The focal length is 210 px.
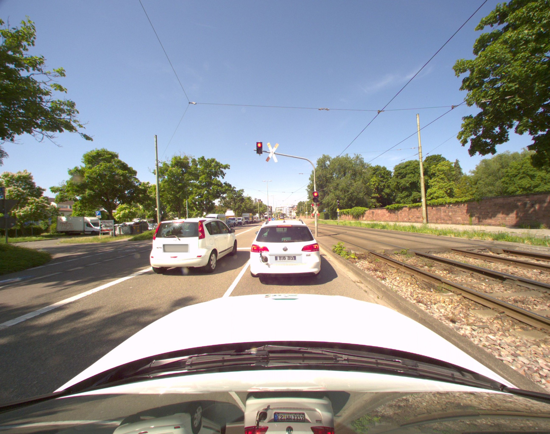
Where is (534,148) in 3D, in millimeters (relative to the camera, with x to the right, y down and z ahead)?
(13277, -3429, 10683)

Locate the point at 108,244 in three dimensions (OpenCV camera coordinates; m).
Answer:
(-14.02, 2.29, 16.99)

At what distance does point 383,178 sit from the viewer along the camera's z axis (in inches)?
3024

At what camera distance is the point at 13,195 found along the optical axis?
27.4 m

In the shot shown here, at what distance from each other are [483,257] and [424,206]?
15.7 m

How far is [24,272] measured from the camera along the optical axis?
24.2ft

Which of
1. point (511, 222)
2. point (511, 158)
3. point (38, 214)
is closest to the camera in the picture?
point (511, 222)

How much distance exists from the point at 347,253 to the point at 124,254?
34.7 feet

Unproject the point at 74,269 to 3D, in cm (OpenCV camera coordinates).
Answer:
(-721, 185, 726)

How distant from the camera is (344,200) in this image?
50178mm

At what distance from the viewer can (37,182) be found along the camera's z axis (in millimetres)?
30407

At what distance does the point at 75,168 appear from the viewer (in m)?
20.5

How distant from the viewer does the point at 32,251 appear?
958 cm

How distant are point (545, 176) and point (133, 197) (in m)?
79.2

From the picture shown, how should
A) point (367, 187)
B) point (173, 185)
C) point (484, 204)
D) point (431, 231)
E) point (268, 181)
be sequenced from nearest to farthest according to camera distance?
point (431, 231)
point (484, 204)
point (173, 185)
point (268, 181)
point (367, 187)

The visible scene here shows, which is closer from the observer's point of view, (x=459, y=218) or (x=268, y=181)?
(x=459, y=218)

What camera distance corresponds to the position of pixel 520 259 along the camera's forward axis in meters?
5.56

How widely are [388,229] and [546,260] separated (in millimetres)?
10418

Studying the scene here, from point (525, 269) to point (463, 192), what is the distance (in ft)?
252

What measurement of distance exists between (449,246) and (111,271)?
38.4 ft

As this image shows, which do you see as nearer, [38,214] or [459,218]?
[459,218]

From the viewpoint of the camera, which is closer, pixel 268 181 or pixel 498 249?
pixel 498 249

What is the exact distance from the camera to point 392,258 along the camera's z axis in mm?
6339
